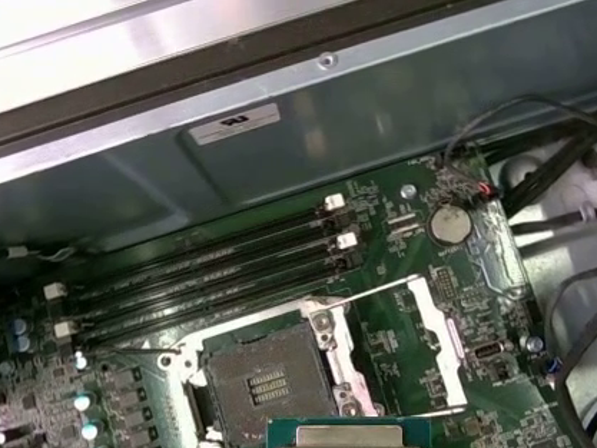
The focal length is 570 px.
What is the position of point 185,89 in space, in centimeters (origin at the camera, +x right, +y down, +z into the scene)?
(-3.0, -3.6, 15.5)

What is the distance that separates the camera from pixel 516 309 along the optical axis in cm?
28.5

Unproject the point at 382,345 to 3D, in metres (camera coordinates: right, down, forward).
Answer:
(0.043, 0.062, 0.286)

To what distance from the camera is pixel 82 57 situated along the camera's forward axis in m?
0.350

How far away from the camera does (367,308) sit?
28.9 cm

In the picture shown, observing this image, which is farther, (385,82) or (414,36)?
(385,82)

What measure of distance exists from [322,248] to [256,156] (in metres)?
0.080

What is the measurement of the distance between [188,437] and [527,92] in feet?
0.756

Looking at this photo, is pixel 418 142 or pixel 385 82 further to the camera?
pixel 418 142

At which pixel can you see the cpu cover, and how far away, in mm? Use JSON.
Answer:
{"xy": [447, 351], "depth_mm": 283}

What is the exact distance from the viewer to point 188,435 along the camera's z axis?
0.922 feet

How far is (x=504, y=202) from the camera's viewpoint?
1.006 ft

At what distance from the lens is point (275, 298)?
0.292m

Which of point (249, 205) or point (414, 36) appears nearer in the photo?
point (414, 36)

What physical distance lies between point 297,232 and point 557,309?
5.66 inches

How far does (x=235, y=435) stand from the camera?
27.8 centimetres

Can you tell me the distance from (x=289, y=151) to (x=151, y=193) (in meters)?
0.059

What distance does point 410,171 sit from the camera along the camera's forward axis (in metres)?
0.301
